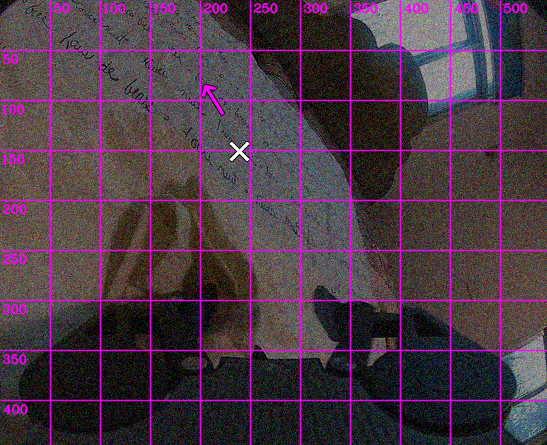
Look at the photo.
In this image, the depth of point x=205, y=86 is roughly 28.3 cm.
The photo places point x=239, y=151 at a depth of 30.1 cm.
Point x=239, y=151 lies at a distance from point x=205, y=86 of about 10.0 cm.
